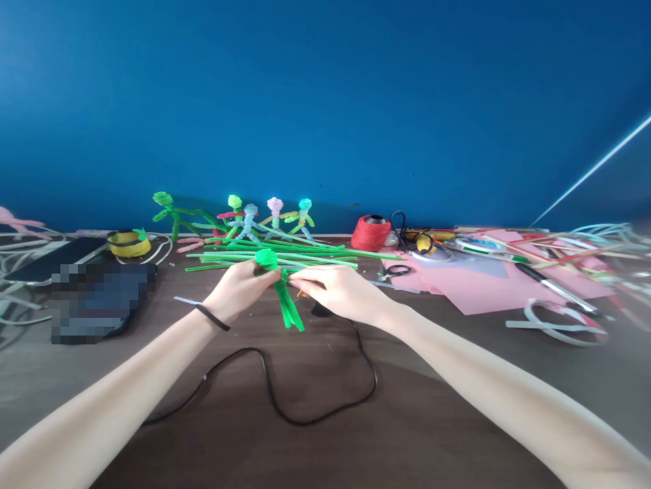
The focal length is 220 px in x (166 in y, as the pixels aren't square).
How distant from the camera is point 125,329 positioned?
0.839 feet

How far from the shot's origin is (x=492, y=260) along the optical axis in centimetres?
49.4

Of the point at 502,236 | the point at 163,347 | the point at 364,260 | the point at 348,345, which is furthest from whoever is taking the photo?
the point at 502,236

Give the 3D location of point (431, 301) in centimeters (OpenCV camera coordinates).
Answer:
(17.0, 12.3, 37.5)

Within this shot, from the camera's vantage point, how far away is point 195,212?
1.375ft

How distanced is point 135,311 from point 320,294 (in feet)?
0.912

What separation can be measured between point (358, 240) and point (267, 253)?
245 mm

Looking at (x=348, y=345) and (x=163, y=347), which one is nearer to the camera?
(x=163, y=347)

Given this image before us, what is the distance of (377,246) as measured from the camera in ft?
1.550

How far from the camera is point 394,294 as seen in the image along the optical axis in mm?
382

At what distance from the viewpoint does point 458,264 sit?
1.547ft

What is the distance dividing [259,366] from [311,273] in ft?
0.516

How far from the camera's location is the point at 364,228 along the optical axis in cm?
44.9

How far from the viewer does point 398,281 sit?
1.335ft

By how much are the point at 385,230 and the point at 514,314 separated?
26.2 cm

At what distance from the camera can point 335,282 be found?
22.4 centimetres

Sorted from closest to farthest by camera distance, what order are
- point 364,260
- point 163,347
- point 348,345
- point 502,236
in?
point 163,347 → point 348,345 → point 364,260 → point 502,236

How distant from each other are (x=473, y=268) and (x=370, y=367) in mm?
337

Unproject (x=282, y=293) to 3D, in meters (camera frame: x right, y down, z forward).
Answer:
(-0.057, 0.085, 0.275)

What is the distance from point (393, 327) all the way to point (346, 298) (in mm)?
56

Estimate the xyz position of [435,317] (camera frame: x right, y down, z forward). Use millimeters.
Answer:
(166, 148, 354)

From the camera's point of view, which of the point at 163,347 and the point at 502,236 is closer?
the point at 163,347
